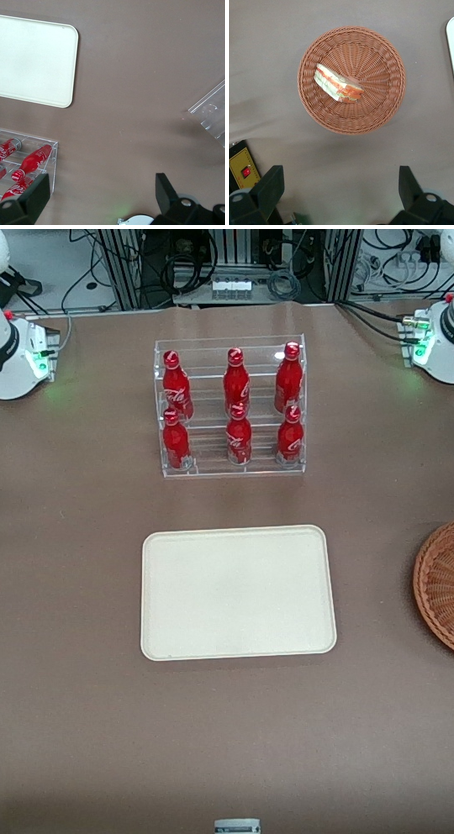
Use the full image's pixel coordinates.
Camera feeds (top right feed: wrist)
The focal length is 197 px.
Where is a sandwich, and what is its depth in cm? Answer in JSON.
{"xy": [337, 83], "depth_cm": 47.1}
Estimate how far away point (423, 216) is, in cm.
8.7
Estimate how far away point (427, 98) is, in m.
0.597
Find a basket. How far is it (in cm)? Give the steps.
Pixel: (376, 109)
Opposite edges: (297, 80), (405, 80)
Size in pixels = 405 − 297 = 108 px
True size ≈ 29.1 cm
Depth = focal length × true size / size in pixels = 197 × 29.1 / 108 = 53.1 cm
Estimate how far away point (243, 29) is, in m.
0.553
